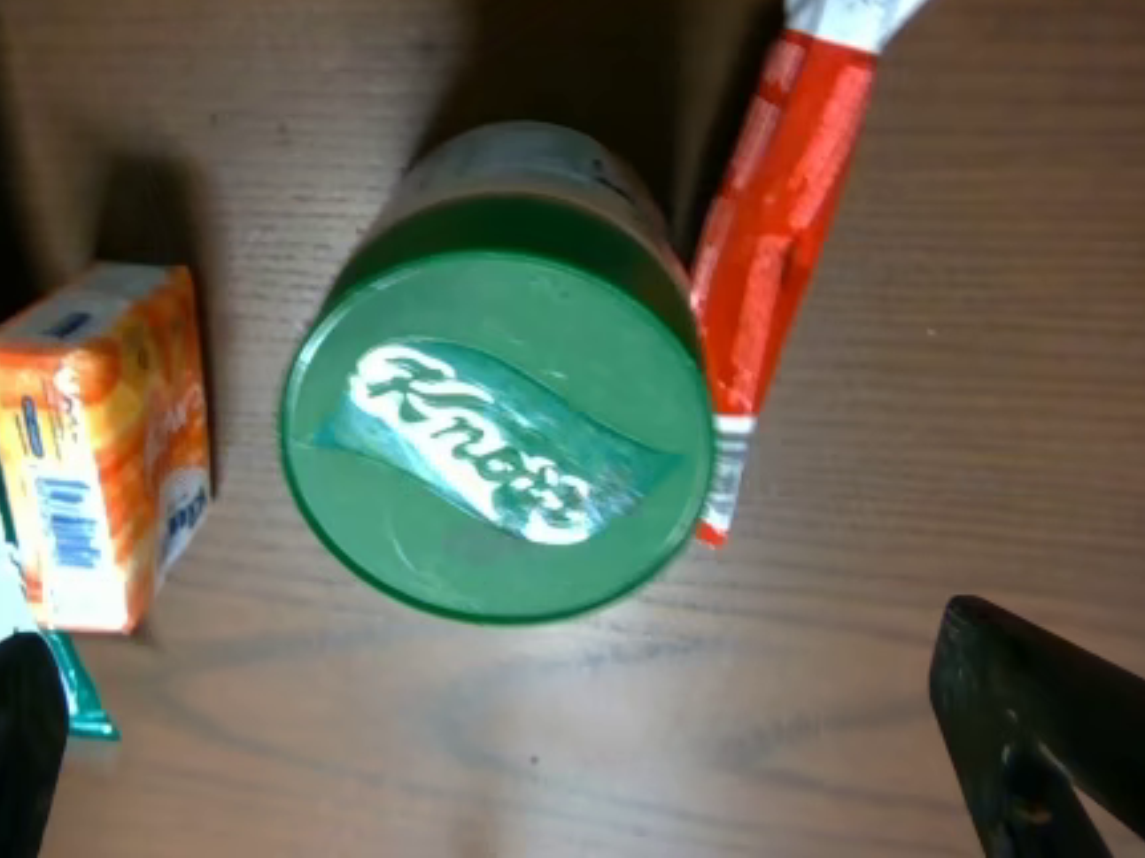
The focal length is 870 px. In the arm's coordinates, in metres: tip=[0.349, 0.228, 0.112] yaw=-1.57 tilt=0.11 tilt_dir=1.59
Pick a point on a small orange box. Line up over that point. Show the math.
Small orange box: at (91, 362)
Going straight down, the gripper lands at: (505, 500)
Gap right in the picture ≈ -0.087 m
Gap up in the picture ≈ 0.002 m
Picture right, in the arm's axes = (cos(yaw), sin(yaw)) = (cos(-1.57), sin(-1.57)) = (0.001, -1.000)
Picture up, in the arm's axes = (-sin(yaw), cos(yaw)) = (1.000, 0.001)
Move = gap right × picture right + gap up × picture up = -0.087 × (0.001, -1.000) + 0.002 × (1.000, 0.001) = (0.002, 0.087) m
Goal = tip + move = (0.349, 0.228) + (0.002, 0.087) = (0.351, 0.315) m
Distance to move = √(0.002² + 0.087²) = 0.087 m
Already lined up (within 0.02 m)? 0.087 ≥ 0.02, so no
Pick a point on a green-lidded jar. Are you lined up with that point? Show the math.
Green-lidded jar: at (498, 415)
Going straight down, the gripper lands at: (505, 500)
Gap right in the picture ≈ -0.002 m
Gap up in the picture ≈ 0.015 m
Picture right, in the arm's axes = (cos(yaw), sin(yaw)) = (cos(-1.57), sin(-1.57)) = (0.001, -1.000)
Picture up, in the arm's axes = (-sin(yaw), cos(yaw)) = (1.000, 0.001)
Move = gap right × picture right + gap up × picture up = -0.002 × (0.001, -1.000) + 0.015 × (1.000, 0.001) = (0.015, 0.002) m
Goal = tip + move = (0.349, 0.228) + (0.015, 0.002) = (0.364, 0.230) m
Distance to move = √(0.015² + 0.002²) = 0.015 m
Lined up (within 0.02 m)? 0.015 < 0.02, so yes
